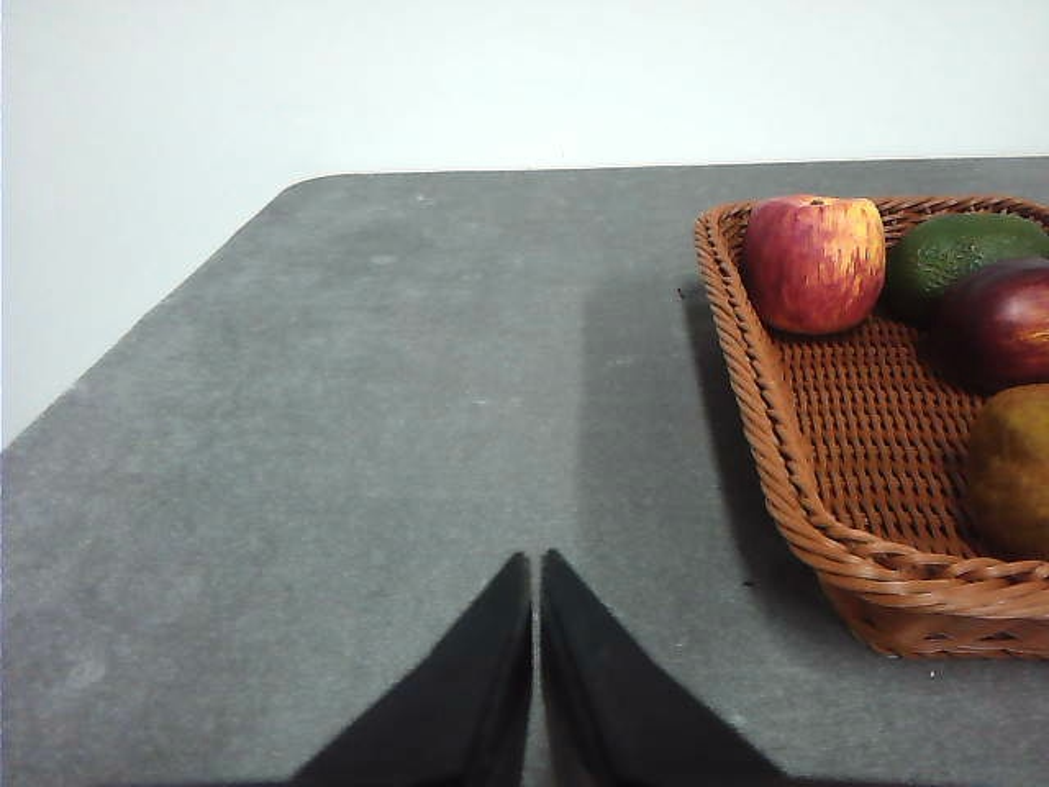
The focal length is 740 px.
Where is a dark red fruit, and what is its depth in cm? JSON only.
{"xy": [1003, 320], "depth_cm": 31.6}
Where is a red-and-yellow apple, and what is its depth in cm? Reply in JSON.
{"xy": [815, 264], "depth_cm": 35.8}
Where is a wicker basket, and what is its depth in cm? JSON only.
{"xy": [758, 412], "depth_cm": 26.1}
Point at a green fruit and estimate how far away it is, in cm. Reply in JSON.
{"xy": [959, 250], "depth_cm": 36.7}
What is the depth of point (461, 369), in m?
0.40
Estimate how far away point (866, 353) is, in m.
0.38
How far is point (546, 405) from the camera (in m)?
0.37
